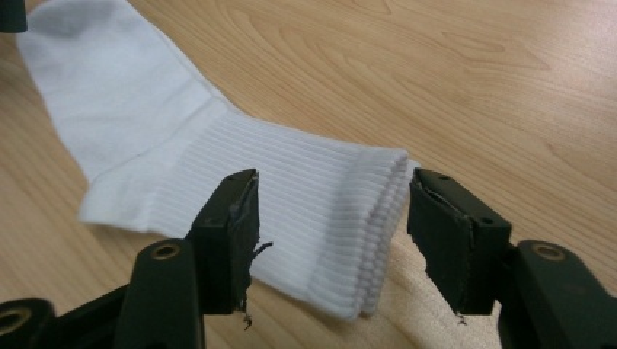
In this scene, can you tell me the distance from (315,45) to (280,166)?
0.317 ft

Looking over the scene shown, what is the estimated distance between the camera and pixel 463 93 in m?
0.170

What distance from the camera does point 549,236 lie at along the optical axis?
131mm

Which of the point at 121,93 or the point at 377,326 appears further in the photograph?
the point at 121,93

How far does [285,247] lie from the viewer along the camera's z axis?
0.131m

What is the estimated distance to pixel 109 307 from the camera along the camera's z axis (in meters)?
0.064

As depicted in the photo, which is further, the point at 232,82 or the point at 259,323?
the point at 232,82

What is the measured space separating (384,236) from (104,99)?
0.584 ft

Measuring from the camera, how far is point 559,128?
0.154 meters

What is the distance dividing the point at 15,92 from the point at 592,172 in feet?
1.135

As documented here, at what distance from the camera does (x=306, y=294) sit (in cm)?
12.0

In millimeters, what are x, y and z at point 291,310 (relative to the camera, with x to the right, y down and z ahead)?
(-7, 56, 130)

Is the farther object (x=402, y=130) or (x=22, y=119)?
(x=22, y=119)

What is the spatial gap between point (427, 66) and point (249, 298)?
0.157 m

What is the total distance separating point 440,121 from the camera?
0.164 metres

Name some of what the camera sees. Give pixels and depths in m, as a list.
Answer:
- ribbed cuff (342,218): 0.128 m

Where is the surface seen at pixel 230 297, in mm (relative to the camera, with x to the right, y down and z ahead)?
(-18, 28, 72)

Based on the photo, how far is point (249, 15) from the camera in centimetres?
22.7
